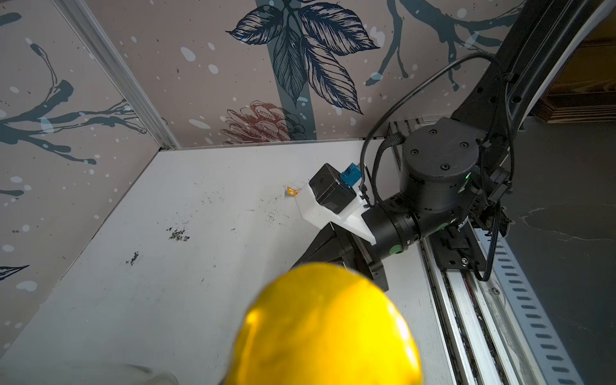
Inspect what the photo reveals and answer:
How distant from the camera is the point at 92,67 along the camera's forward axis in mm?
537

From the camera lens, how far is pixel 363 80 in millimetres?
541

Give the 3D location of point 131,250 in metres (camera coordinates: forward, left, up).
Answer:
(0.468, 0.380, -0.127)

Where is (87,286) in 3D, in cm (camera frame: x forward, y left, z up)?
(42.8, 43.5, -18.2)

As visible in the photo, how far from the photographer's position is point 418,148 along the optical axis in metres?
0.198

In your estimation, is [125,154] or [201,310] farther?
[125,154]

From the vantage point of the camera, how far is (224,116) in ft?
2.158

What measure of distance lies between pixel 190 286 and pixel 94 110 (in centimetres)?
49.7

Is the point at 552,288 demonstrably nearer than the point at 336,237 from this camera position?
No

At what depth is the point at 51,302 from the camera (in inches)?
16.37

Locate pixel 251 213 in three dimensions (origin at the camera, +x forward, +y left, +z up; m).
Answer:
(0.487, 0.124, -0.054)

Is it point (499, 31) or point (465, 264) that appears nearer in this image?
point (465, 264)

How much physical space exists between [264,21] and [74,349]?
65.9 cm

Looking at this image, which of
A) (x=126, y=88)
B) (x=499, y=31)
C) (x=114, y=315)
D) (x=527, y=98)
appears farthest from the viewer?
(x=126, y=88)

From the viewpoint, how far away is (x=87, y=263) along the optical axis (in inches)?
18.11

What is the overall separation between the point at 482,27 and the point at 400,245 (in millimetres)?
504

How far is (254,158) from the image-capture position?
2.002ft

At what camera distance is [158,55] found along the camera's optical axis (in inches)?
21.30

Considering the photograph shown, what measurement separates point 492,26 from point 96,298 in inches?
37.06

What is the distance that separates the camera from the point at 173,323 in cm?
36.2

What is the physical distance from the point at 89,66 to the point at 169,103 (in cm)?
17.6

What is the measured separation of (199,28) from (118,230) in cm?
47.4

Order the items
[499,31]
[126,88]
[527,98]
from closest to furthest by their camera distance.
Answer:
[527,98] → [499,31] → [126,88]
